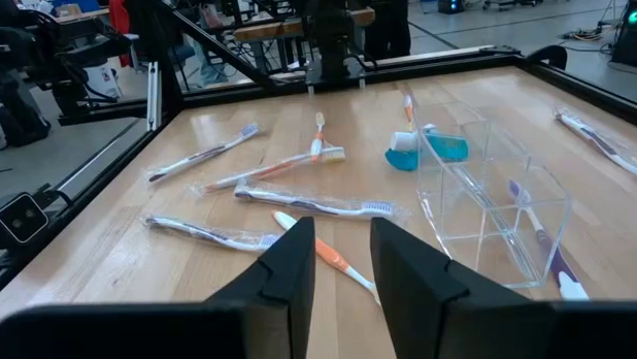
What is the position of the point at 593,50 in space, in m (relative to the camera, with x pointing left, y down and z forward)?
(-2.717, -1.279, 3.290)

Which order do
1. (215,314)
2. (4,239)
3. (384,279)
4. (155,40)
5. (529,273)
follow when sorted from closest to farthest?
1. (215,314)
2. (384,279)
3. (529,273)
4. (4,239)
5. (155,40)

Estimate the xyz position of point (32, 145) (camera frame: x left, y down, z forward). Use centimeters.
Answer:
(279.4, -32.6, 320.2)

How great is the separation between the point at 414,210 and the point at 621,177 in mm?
207

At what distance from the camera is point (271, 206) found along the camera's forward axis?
1.227ft

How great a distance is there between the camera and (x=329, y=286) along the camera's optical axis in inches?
10.63

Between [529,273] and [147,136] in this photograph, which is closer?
[529,273]

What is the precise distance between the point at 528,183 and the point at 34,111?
4.410 m

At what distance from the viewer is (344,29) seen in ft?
2.100

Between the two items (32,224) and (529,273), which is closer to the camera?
(529,273)

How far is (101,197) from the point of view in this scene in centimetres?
45.0

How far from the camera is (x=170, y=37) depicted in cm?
68.7

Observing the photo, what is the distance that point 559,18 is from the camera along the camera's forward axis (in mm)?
4313

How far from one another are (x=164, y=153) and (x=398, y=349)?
545 mm

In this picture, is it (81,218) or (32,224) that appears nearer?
(32,224)

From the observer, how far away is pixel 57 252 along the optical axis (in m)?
0.359

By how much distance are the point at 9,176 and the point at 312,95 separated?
10.396ft

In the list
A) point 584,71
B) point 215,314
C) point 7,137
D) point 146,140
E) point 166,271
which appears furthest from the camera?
point 7,137

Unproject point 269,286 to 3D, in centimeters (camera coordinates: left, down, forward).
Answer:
(0.9, 2.0, 6.3)

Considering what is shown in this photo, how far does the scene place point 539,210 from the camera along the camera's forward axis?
0.309 meters

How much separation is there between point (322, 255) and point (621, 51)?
3.865 metres

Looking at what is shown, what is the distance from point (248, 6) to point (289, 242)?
237.4 centimetres

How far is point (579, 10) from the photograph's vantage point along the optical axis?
175.45 inches
